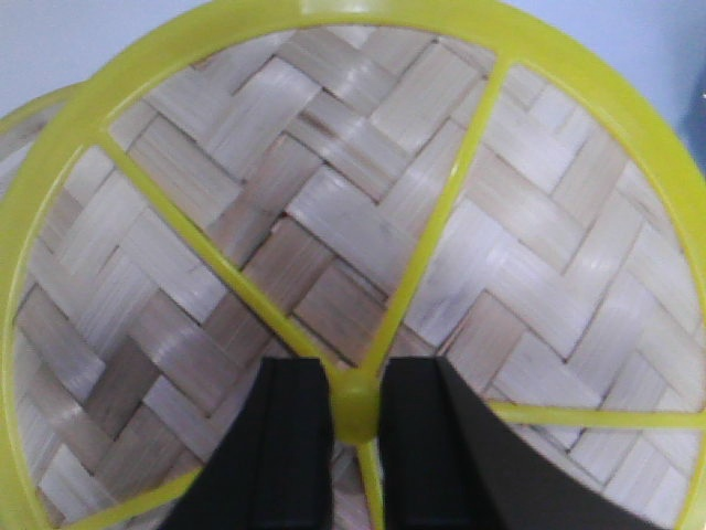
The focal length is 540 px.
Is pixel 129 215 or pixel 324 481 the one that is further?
pixel 129 215

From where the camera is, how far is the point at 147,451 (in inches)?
5.09

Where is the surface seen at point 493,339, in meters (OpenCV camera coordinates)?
(0.036, 0.022, 0.138)

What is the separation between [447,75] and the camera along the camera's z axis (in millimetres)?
153

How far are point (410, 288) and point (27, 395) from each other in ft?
0.33

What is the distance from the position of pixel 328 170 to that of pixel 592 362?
84 millimetres

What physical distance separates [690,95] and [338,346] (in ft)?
1.25

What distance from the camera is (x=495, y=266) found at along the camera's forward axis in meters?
0.14

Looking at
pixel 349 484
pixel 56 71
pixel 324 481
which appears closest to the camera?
pixel 324 481

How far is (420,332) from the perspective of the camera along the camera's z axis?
0.14 meters

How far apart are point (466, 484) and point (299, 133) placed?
0.10m

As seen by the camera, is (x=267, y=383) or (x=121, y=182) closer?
(x=267, y=383)

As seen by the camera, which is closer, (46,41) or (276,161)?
(276,161)

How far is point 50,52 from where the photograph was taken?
1.318ft

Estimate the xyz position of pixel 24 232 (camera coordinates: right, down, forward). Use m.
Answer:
(-0.085, -0.005, 0.144)

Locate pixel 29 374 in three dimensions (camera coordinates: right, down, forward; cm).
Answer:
(-8.1, 3.1, 13.8)

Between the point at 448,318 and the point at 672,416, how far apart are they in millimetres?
65

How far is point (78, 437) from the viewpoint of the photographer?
13.3cm

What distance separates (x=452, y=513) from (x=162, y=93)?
4.94 inches

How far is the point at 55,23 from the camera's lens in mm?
407

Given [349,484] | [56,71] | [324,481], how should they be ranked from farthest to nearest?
[56,71] → [349,484] → [324,481]

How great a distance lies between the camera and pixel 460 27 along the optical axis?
0.512ft

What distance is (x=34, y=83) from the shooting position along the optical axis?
0.40 metres
